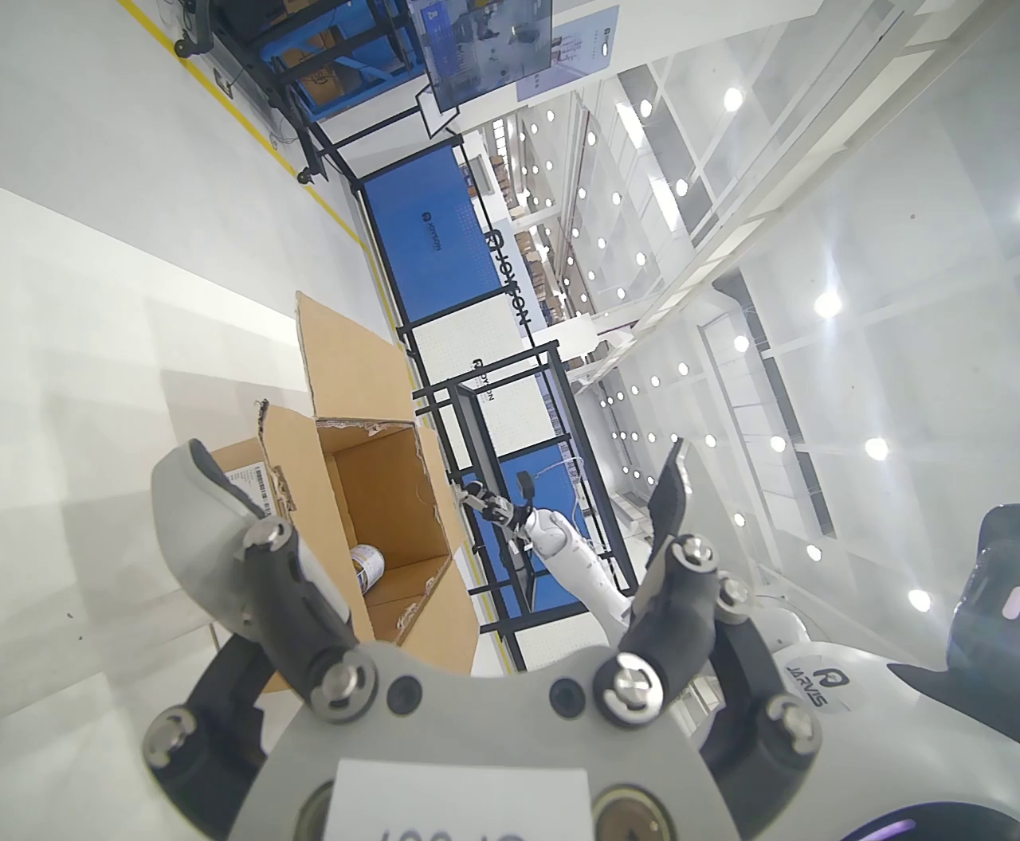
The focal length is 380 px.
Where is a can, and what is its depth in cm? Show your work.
Location: (368, 565)
Edge pixels: (364, 544), (375, 584)
Apparent size = √((375 − 364)² + (584 − 544)²) = 41 px
Physical size ≈ 5.8 cm
Depth = focal length × physical size / apparent size = 380 × 5.8 / 41 = 53.8 cm
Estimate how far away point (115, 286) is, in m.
0.352
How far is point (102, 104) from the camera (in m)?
1.098
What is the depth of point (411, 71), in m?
2.414
